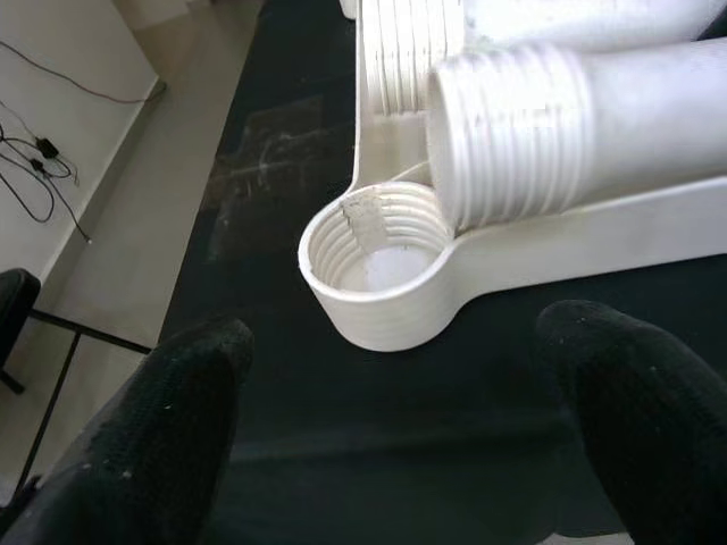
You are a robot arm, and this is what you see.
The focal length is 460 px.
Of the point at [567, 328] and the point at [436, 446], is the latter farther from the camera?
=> Yes
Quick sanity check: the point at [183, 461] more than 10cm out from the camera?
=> No
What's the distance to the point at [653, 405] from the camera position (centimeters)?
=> 6.7
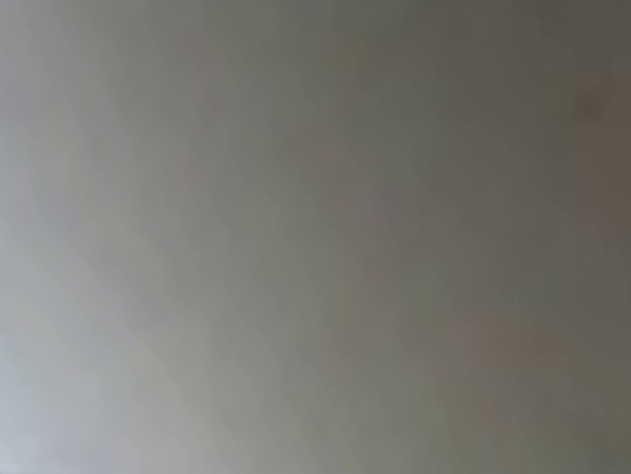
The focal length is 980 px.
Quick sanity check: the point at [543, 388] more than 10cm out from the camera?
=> No
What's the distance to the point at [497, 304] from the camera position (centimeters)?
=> 6.4
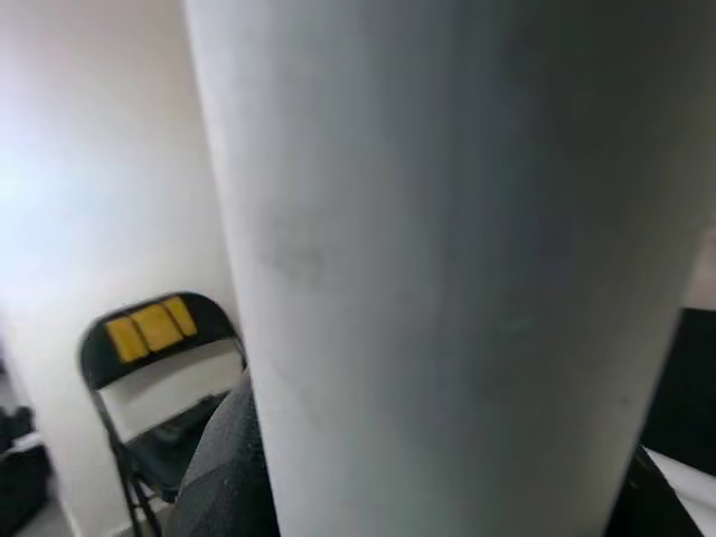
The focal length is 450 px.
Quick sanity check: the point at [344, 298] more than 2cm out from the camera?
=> Yes
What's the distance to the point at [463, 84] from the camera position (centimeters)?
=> 3.9
